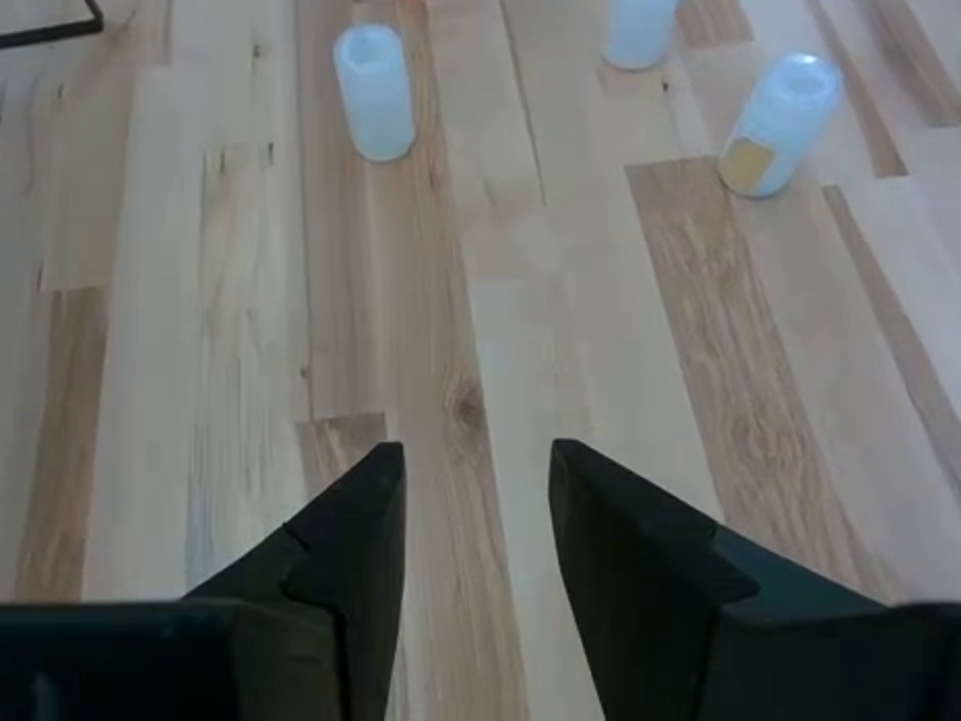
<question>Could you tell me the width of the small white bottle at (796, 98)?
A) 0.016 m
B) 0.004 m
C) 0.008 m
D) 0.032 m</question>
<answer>D</answer>
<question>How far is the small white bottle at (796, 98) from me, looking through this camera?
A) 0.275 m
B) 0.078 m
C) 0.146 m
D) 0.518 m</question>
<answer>A</answer>
